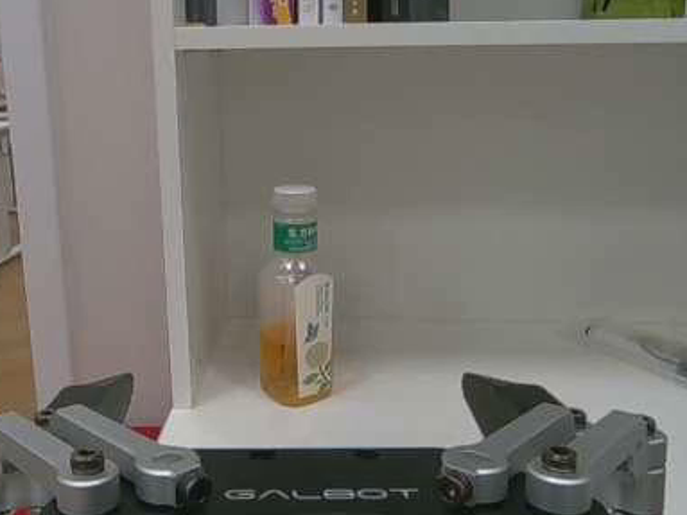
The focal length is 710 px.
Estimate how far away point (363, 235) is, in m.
0.853
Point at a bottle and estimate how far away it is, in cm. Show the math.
Pixel: (293, 295)
Endpoints: (295, 185), (295, 404)
Size in pixels = 404 - 185 = 219 px
Actual size: about 20.7 cm
Depth = focal length * actual size / size in pixels = 710 * 20.7 / 219 = 67.1 cm
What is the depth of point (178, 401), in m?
0.654
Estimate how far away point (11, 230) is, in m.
4.198
